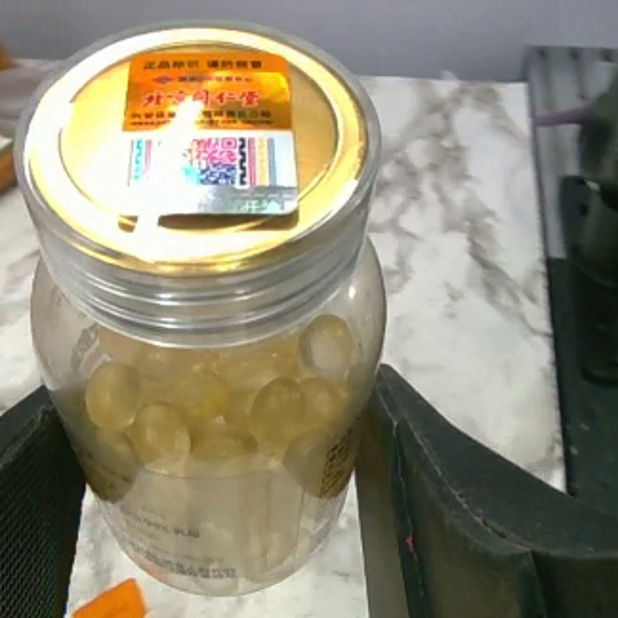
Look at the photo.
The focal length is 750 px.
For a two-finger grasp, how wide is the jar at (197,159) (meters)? 0.047 meters
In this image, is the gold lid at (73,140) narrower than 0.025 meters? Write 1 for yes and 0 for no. 0
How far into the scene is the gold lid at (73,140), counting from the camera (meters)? 0.077 meters
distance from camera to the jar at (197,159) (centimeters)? 7.5 centimeters
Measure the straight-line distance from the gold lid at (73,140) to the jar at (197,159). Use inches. 0.5 inches
